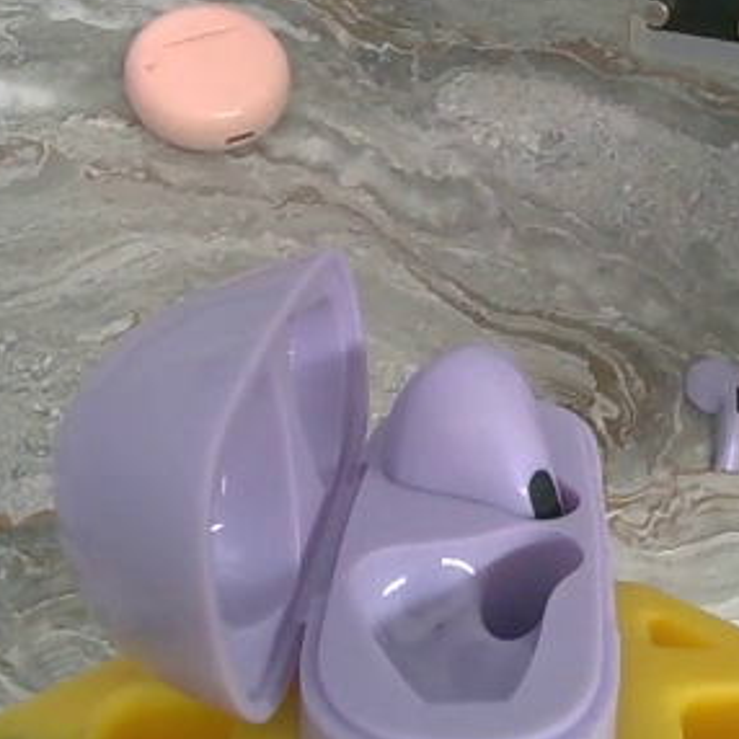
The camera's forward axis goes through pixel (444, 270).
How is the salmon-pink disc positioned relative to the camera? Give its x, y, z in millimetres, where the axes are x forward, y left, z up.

[301, 71, 58]

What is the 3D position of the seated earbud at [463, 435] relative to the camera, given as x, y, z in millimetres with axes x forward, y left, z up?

[79, -2, -13]

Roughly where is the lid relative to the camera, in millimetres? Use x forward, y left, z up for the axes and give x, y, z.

[61, 14, -10]

